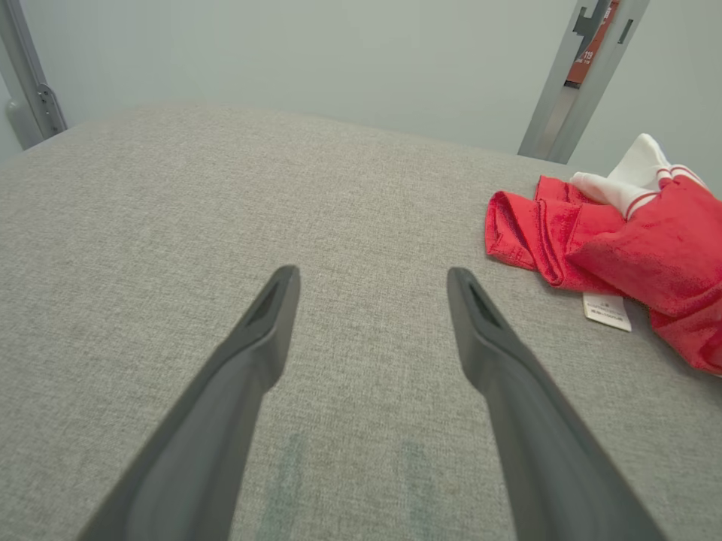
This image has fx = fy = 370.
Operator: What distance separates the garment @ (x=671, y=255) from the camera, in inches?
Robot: 7.2 in
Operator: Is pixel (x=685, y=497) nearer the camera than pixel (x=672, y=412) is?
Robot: Yes
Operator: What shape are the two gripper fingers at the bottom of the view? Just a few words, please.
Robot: Long and narrow, with rounded tips
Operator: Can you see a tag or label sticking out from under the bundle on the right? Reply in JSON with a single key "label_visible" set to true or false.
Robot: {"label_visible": true}
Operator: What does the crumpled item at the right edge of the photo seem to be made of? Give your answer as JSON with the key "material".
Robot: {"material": "fabric"}
